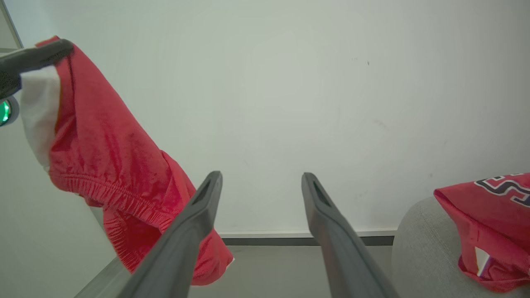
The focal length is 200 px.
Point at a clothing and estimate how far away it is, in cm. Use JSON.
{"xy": [102, 158], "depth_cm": 17.4}
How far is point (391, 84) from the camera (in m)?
0.502
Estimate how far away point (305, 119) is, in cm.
59.2
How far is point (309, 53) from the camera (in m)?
0.522
